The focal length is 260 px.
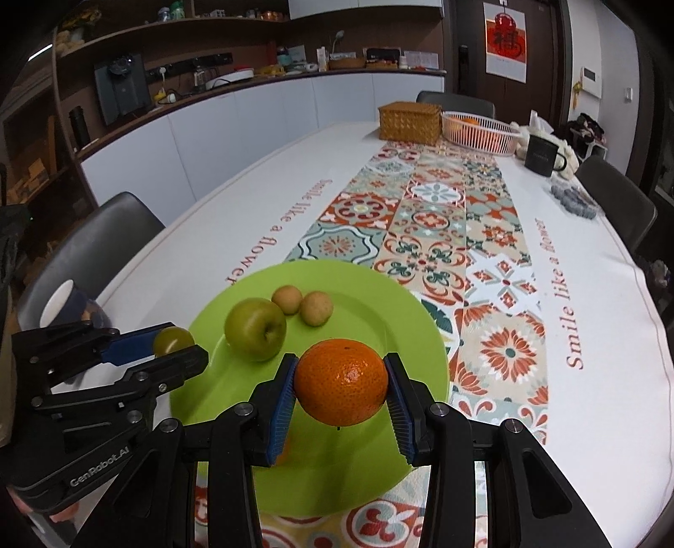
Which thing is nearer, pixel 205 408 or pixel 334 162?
pixel 205 408

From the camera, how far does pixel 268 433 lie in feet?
0.23

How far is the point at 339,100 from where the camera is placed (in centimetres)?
144.5

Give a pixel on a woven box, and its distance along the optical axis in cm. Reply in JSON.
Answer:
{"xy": [408, 122], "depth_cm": 56.1}

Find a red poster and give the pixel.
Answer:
[505, 39]

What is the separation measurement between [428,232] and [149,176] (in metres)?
0.97

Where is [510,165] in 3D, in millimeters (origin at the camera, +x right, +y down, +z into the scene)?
(436, -321, 505)

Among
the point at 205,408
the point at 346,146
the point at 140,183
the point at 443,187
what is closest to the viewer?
the point at 205,408

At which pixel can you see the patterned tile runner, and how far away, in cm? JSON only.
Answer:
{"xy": [437, 219], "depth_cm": 33.2}

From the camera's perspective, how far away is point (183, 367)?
11.8cm

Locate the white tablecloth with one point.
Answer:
[598,421]

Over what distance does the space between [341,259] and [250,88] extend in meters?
1.28

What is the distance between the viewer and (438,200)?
369 mm

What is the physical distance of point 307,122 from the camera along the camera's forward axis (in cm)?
148.7

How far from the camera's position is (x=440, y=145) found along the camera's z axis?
1.937 feet

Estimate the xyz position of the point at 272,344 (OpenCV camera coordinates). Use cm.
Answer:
(-5.1, 4.0, 18.5)

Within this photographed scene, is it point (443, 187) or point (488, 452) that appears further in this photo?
point (443, 187)

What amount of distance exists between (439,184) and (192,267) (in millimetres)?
414

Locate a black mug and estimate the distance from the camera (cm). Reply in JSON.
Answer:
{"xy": [541, 154], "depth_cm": 43.6}

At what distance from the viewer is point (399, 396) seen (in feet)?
0.28

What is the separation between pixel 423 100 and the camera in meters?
0.88

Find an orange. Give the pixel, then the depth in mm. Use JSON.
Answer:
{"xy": [341, 382], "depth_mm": 94}

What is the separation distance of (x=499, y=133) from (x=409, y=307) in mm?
630
